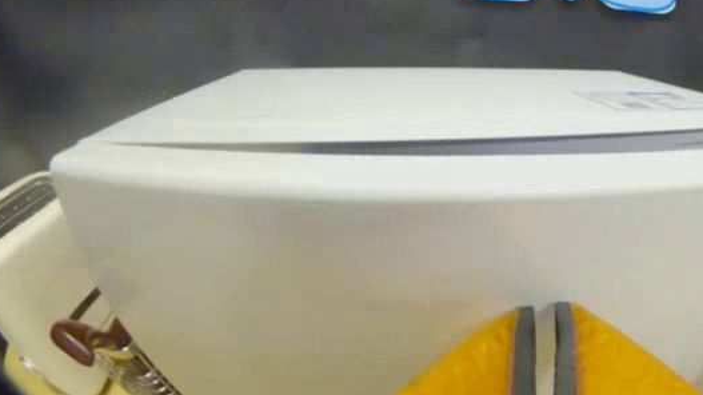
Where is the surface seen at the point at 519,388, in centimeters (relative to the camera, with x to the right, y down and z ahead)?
(3.5, 5.7, 9.4)

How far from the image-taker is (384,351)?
6.38 inches

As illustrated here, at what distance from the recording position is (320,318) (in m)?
0.160

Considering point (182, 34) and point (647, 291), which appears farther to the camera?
point (182, 34)

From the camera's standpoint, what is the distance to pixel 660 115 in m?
0.172

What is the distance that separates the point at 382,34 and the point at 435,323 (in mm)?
469

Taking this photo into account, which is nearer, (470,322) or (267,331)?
(470,322)

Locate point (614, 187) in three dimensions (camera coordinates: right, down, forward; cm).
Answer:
(8.1, -0.1, 11.6)

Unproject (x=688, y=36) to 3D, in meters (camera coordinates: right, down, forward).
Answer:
(0.531, -0.289, 0.479)

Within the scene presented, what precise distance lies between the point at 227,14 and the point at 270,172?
1.480ft

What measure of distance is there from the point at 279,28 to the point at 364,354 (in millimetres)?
471

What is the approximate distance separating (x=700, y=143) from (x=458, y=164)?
0.477 ft

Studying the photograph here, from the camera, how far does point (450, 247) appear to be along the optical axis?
135 mm

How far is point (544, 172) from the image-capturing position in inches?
4.99

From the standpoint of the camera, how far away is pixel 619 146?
6.66 inches

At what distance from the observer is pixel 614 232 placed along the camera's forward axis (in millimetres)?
122

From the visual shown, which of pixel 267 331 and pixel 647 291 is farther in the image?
pixel 267 331

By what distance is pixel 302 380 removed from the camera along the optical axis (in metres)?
0.184

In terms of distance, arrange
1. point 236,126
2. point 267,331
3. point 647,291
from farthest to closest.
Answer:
point 236,126, point 267,331, point 647,291

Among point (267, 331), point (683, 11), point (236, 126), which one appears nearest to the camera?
point (267, 331)

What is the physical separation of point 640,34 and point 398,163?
60.5 centimetres

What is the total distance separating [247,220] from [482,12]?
1.651 feet

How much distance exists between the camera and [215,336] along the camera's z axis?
0.180 m
